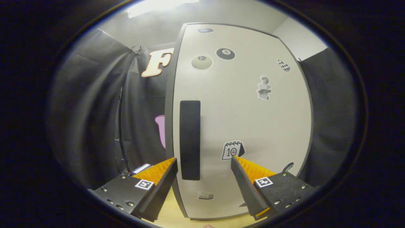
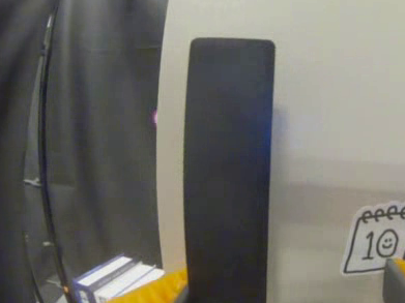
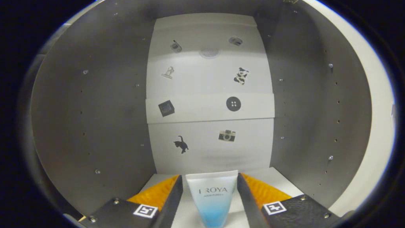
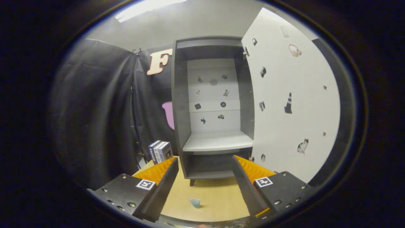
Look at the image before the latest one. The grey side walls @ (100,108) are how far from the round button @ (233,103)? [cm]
28cm

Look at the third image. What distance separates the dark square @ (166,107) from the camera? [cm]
32cm

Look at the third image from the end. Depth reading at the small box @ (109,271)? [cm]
54cm

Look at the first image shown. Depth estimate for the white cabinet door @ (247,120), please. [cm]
16cm

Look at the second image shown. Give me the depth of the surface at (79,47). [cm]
74cm

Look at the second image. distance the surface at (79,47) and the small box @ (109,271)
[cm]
55cm

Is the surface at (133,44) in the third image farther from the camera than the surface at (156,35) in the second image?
No

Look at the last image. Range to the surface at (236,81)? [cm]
66cm

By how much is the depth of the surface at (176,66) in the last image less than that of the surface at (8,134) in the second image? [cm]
33cm

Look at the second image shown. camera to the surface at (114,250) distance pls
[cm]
76cm

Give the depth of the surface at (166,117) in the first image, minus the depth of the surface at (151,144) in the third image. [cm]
-16cm

